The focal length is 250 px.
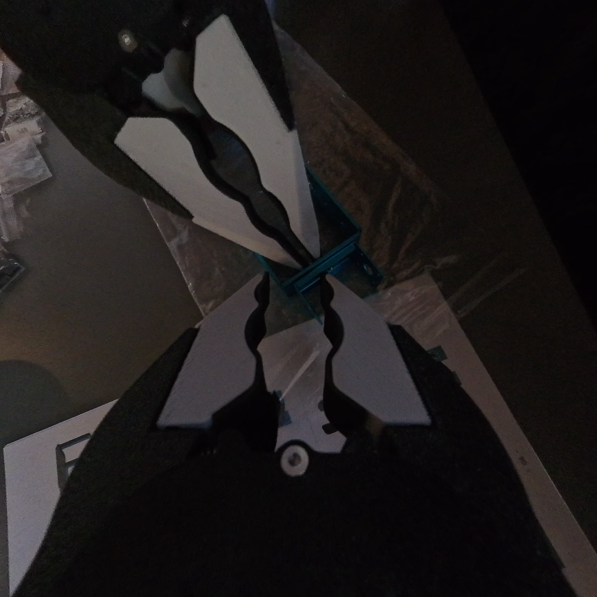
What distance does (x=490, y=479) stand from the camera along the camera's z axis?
0.052m

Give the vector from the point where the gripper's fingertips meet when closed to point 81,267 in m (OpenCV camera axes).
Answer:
(-0.160, -0.008, 0.033)

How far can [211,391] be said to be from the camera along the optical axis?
0.070 metres

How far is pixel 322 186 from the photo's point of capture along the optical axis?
146 millimetres

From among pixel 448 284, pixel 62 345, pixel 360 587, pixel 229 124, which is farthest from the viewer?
pixel 62 345

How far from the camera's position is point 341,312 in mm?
101

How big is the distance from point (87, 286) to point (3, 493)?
0.133 m

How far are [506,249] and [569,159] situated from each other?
0.054m

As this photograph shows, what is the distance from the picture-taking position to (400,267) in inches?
6.16

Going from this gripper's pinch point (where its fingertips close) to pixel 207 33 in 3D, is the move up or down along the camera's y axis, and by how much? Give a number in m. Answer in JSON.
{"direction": "up", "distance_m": 0.078}

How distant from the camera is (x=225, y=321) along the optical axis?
0.313ft

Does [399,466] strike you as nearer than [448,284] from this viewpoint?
Yes

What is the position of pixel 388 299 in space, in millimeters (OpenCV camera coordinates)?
(55, 1, 153)

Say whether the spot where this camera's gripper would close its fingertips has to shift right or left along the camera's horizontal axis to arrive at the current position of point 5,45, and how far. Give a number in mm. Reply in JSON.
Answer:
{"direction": "left", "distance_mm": 99}

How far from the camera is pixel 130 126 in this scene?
0.328ft

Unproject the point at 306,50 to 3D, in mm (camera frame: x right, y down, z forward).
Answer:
(7, -209, 211)

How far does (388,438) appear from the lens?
6.3 cm

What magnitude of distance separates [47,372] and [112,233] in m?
0.105

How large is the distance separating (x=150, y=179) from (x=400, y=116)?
178 millimetres

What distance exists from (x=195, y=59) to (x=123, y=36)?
2.3 cm

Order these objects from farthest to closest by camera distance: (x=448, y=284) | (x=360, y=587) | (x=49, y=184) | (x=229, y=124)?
(x=49, y=184), (x=448, y=284), (x=229, y=124), (x=360, y=587)

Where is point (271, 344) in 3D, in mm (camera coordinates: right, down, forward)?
(-16, 29, 155)

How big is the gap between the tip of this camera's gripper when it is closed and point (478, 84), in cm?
19.4

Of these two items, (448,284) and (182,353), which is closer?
(182,353)

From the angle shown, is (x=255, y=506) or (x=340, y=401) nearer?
(x=255, y=506)

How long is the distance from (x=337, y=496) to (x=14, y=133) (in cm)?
37.0

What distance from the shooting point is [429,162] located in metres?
0.172
